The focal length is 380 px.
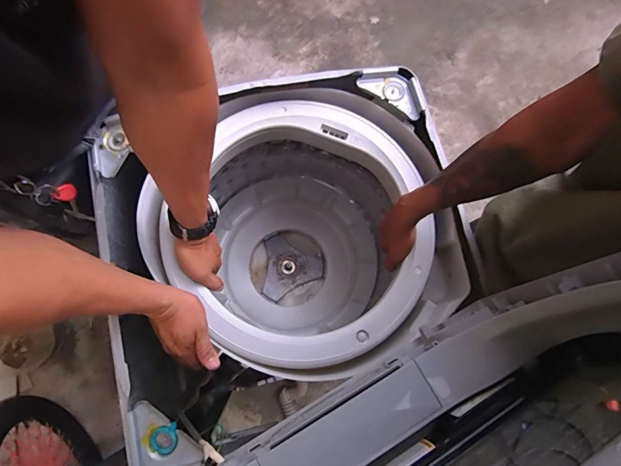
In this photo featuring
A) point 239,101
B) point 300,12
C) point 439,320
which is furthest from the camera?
point 300,12

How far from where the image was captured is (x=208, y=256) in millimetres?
562

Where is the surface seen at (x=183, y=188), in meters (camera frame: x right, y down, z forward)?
(-0.145, -0.051, 0.431)

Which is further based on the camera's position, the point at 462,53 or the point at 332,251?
the point at 462,53

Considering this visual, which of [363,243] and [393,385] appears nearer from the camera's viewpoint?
[393,385]

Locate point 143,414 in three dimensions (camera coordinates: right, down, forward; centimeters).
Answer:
(-22.2, 24.0, 49.4)

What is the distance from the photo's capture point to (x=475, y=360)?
0.396 metres

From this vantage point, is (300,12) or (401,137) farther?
(300,12)

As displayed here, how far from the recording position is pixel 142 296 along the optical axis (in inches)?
17.93

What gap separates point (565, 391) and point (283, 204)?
80.3cm

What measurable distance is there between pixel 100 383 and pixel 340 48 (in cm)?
152.7

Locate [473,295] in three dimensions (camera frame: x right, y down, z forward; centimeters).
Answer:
(24.0, 9.3, 58.5)

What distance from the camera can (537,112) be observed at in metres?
0.411

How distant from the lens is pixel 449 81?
1.646m

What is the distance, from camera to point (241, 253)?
1.027 m

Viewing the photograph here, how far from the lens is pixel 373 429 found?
387mm

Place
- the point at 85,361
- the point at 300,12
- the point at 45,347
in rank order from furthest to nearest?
the point at 300,12 → the point at 85,361 → the point at 45,347

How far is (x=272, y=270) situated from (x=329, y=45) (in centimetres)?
105.3

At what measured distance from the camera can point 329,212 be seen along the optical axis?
3.466 feet

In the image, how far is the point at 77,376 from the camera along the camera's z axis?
116.7cm

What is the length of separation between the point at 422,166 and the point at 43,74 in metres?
0.547

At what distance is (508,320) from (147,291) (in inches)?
15.72

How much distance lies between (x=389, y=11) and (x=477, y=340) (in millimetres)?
1537
